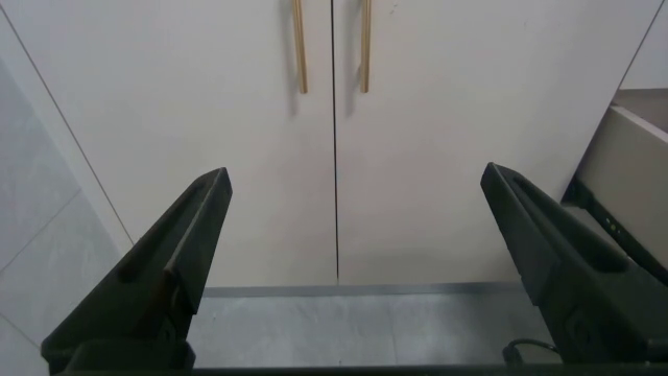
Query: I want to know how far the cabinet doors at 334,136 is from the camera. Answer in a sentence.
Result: The cabinet doors at 334,136 appears at a camera distance of 472mm.
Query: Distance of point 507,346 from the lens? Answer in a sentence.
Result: From the lens, point 507,346 is about 697mm away.
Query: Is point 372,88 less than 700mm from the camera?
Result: yes
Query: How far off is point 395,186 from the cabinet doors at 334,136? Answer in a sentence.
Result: The cabinet doors at 334,136 and point 395,186 sit about 127mm from each other.
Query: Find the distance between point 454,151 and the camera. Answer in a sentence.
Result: The distance between the lens and point 454,151 is 490mm.
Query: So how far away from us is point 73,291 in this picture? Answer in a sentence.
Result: Point 73,291 is at a depth of 527mm.
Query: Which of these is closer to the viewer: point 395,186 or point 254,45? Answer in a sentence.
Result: Out of point 395,186 and point 254,45, closest to the camera is point 254,45.
